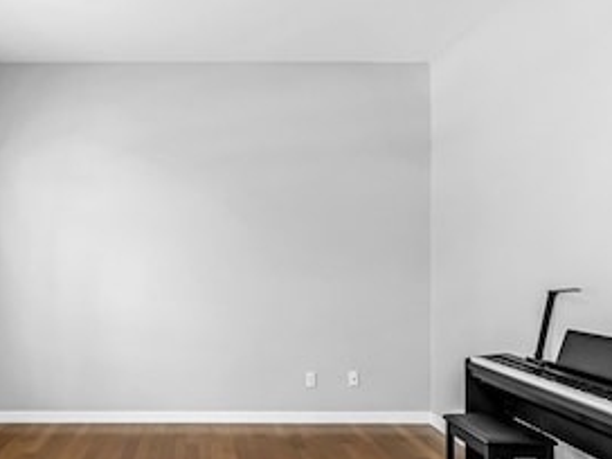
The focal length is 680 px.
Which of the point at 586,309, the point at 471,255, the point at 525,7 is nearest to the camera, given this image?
the point at 586,309

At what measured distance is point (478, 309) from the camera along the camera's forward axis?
4538mm

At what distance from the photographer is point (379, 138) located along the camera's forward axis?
212 inches

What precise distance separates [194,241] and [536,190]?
2412mm

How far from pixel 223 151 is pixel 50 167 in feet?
4.35

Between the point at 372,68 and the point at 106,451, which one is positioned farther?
the point at 372,68

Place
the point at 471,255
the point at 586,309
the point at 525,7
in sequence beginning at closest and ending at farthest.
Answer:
the point at 586,309, the point at 525,7, the point at 471,255

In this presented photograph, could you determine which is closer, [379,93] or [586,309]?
[586,309]

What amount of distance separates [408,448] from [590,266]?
1.91 meters

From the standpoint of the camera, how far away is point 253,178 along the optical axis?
17.1 feet

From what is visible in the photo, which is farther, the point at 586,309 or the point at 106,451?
the point at 106,451

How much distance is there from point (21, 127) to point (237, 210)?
177cm

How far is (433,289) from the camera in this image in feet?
17.6

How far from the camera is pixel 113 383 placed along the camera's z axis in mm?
4951

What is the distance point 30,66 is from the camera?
4967 mm

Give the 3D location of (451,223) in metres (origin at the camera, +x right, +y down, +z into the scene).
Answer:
(0.98, -0.03, 5.02)

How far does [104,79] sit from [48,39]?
668 millimetres

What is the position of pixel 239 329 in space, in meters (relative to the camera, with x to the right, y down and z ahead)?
(-0.52, 0.77, 5.13)

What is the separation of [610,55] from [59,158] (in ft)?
11.9

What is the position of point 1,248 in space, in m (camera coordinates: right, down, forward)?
(-2.33, 0.14, 4.86)

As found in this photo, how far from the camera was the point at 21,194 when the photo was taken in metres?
4.90

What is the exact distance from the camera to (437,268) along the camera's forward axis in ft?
17.3

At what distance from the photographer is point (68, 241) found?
494cm
